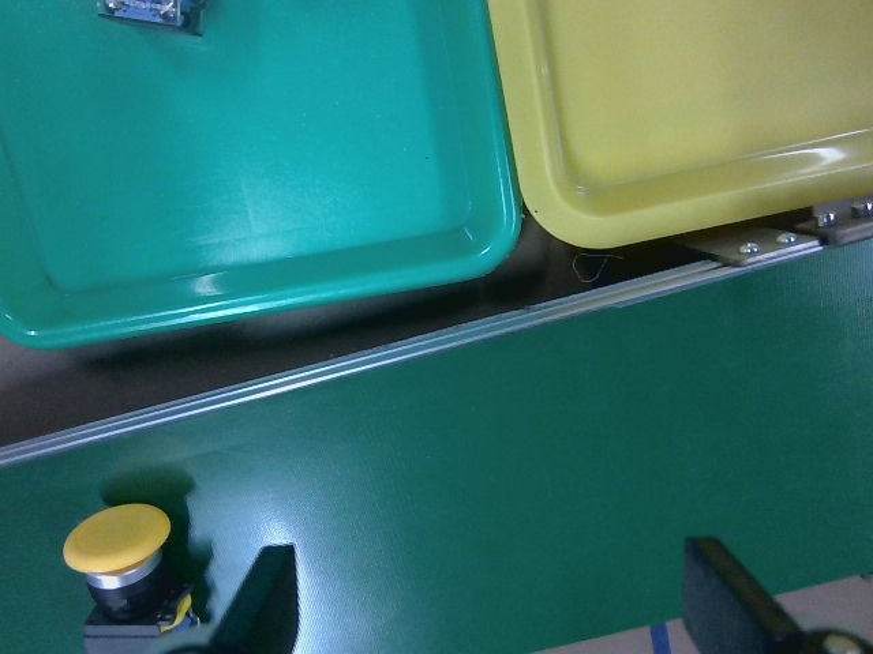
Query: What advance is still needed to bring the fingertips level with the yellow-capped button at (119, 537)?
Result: 89 mm.
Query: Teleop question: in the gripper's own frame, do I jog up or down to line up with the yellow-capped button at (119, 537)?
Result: Down.
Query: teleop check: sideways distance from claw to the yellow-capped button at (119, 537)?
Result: Left by 140 mm.
